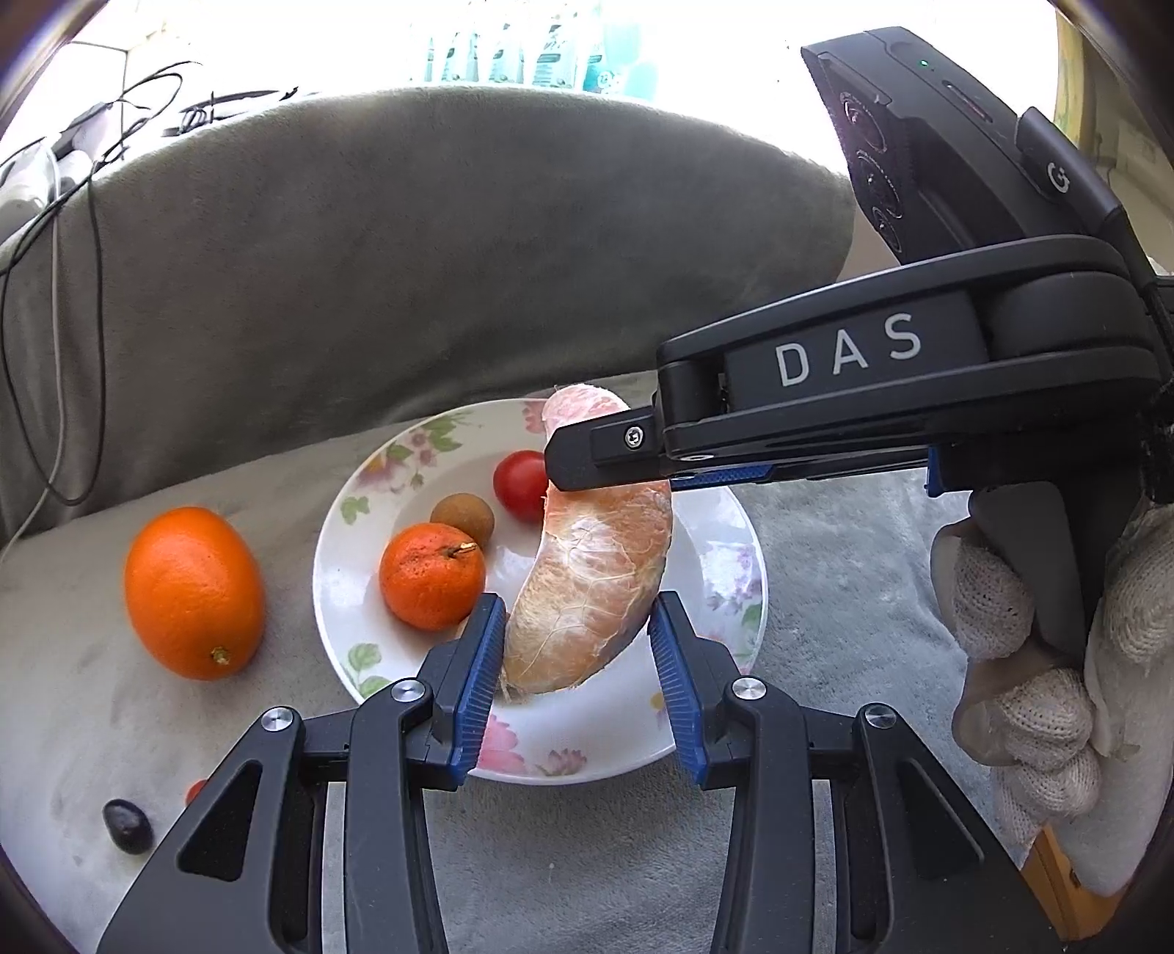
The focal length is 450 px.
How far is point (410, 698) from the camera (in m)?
0.073
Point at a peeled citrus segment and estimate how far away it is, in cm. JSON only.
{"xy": [588, 580], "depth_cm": 11.9}
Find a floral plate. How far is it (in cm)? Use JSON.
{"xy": [334, 573], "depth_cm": 14.8}
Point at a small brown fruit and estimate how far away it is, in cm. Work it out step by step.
Location: (461, 519)
Edge pixels: (439, 500), (493, 531)
Apparent size = √((493 - 439)² + (531 - 500)²) = 62 px
Physical size ≈ 2.6 cm
Distance = focal length · physical size / apparent size = 450 · 2.6 / 62 = 18.9 cm
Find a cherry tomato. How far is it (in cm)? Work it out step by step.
Location: (523, 485)
Edge pixels: (520, 450), (520, 522)
Apparent size = 522 - 450 = 72 px
Physical size ≈ 3.2 cm
Distance = focal length · physical size / apparent size = 450 · 3.2 / 72 = 20.0 cm
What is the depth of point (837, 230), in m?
0.309
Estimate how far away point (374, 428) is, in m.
0.242
